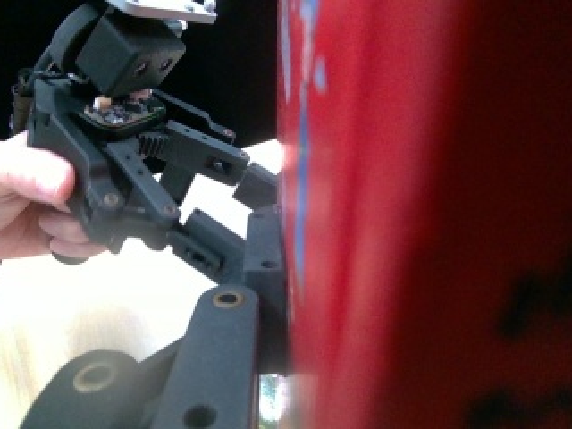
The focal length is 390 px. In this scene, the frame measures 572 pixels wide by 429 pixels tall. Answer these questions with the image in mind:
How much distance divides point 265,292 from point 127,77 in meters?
0.141

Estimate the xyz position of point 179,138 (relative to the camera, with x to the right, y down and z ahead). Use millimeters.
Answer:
(-56, -40, 202)

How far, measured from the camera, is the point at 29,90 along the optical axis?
174mm

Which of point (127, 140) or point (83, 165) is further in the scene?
point (127, 140)

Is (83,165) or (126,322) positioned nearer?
(83,165)

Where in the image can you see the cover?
(462, 215)

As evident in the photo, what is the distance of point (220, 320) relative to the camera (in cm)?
7.4

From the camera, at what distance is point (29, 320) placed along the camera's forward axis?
0.305m

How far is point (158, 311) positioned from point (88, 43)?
21.7cm

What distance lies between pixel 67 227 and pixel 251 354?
0.182 m

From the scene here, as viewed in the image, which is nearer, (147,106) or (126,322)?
(147,106)

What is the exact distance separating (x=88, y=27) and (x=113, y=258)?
0.841ft

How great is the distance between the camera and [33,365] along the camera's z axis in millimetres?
272

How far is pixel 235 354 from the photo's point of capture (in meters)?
0.065

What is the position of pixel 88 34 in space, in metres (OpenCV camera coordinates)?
(-0.086, -0.078, 0.163)

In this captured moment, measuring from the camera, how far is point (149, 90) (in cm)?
20.9

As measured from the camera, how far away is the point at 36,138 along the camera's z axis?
16.2 cm

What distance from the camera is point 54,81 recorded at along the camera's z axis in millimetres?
171
